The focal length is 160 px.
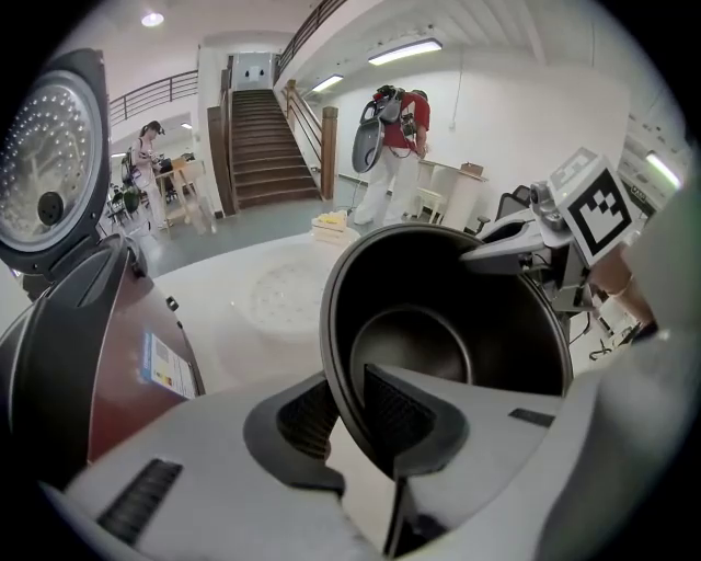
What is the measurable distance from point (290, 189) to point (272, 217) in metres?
0.711

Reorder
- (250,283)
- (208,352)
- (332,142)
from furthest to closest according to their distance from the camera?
(332,142)
(250,283)
(208,352)

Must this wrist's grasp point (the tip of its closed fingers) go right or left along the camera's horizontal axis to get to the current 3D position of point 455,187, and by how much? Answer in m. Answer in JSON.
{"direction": "right", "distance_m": 1.136}

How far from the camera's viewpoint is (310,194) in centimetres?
226.9

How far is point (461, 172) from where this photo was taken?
1.321 m

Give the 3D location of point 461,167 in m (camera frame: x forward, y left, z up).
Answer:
(1.410, -1.231, 1.267)

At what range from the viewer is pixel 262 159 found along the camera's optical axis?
2.100 m

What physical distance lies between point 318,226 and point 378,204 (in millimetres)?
1388

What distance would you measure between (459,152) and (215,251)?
3003 mm

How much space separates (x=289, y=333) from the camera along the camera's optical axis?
0.794ft

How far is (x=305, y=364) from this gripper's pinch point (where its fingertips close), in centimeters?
14.1

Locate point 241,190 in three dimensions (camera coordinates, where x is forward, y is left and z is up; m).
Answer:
(1.863, 1.506, 1.256)

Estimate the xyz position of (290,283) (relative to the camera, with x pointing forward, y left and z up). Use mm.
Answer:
(315, 118, -5)

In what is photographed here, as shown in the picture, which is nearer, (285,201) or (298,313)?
(298,313)

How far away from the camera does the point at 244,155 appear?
2.010 meters

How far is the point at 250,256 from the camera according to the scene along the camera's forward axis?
0.380 meters

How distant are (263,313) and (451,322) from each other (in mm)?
277

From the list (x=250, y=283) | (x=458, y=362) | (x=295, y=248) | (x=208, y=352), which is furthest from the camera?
(x=295, y=248)

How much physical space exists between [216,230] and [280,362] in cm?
203.2

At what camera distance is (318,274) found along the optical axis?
34.6 cm

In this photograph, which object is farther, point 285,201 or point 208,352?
point 285,201

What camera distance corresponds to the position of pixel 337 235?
16.27 inches

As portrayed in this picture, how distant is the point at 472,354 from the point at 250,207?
2.554m

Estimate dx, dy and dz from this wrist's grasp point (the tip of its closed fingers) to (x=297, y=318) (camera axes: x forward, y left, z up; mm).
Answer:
(153, 96, -9)

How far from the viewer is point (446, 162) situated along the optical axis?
1764mm

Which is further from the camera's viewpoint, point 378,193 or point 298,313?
point 378,193

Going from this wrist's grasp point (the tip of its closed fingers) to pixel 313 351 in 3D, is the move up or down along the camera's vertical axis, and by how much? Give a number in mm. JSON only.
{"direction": "down", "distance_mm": 50}
